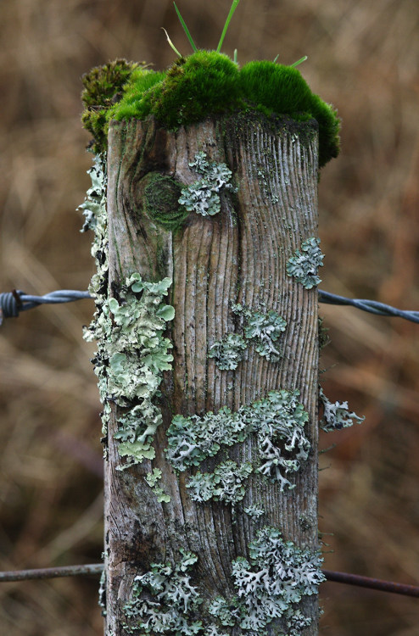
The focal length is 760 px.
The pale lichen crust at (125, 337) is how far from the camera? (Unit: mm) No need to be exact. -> 325
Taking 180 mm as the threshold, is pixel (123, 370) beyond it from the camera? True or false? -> True
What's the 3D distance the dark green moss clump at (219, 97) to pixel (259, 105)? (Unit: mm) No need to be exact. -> 18
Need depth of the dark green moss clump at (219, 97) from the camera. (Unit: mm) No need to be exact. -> 320
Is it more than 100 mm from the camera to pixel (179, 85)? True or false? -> True
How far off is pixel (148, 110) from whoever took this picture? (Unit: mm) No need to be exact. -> 321
